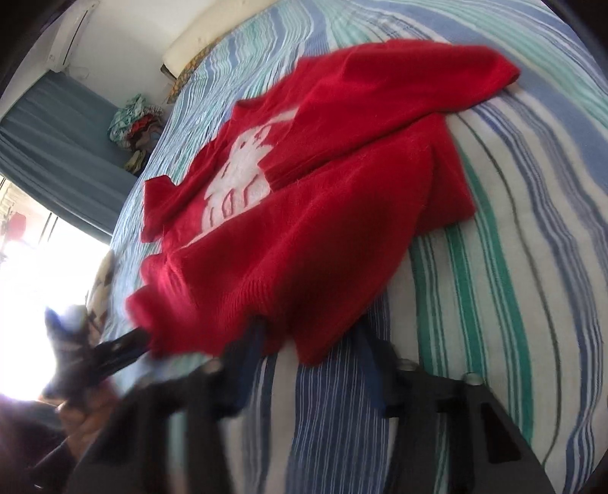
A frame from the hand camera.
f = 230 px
Operator: Relative to the camera, is the point at x=271, y=314 farther off than the point at x=145, y=104?
Robot: No.
Operator: Can you measure the point at x=135, y=369 to the point at x=145, y=104 (centimetres)? Digits only.
Robot: 244.2
Operator: So how far away from us is the point at x=483, y=145 in this picture (centimetres)? Digits only.
Robot: 9.6
